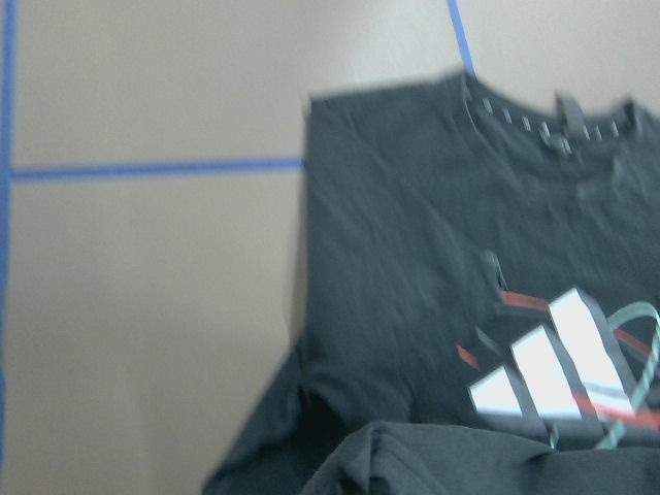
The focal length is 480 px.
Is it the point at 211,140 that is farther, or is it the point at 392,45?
the point at 392,45

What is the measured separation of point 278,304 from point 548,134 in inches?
11.50

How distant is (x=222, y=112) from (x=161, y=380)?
0.219 metres

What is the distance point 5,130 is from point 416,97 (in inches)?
13.33

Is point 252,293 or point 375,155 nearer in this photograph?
point 252,293

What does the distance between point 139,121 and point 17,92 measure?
95mm

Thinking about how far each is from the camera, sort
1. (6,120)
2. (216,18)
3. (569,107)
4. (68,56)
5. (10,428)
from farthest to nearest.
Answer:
(569,107) → (216,18) → (68,56) → (6,120) → (10,428)

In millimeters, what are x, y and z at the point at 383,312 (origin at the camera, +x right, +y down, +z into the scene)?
(41, 50, 379)

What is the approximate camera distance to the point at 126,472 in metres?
0.320

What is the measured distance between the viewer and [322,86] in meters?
0.429

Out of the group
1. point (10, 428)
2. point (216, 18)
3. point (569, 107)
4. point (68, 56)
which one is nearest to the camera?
point (10, 428)

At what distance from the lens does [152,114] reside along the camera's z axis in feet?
1.286

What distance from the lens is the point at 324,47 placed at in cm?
44.0

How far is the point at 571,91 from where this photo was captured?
1.569 ft

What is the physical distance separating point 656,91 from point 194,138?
0.472 m

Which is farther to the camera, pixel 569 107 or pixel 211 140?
pixel 569 107

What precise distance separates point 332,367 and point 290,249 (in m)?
0.098

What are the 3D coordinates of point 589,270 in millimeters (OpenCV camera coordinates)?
(222, 18, 411)

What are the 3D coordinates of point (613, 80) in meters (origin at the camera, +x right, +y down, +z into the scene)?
(0.291, -0.174, 0.492)

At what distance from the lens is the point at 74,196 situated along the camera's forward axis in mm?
362

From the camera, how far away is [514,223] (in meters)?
0.411

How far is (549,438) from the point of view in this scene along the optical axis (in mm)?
372

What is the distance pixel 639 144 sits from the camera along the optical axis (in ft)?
1.469
